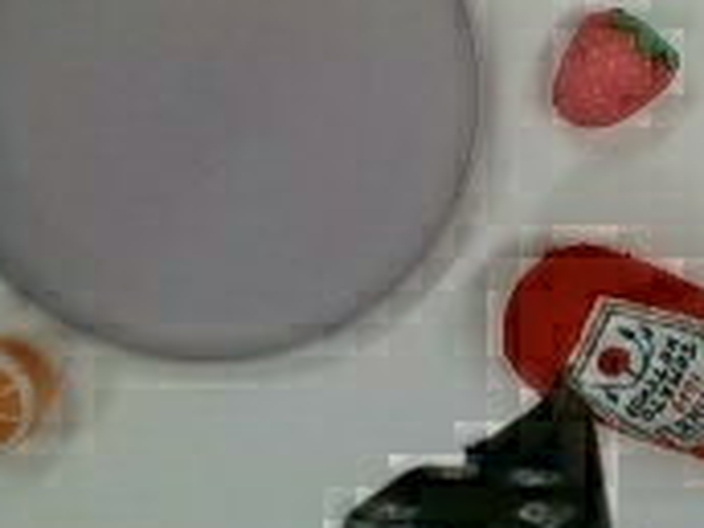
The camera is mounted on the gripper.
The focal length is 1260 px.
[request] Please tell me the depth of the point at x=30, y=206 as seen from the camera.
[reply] 57.9 cm
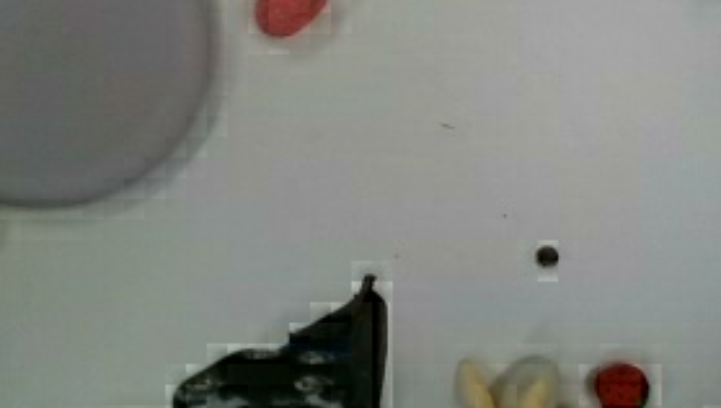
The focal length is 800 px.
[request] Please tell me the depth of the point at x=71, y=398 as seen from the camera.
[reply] 52.3 cm
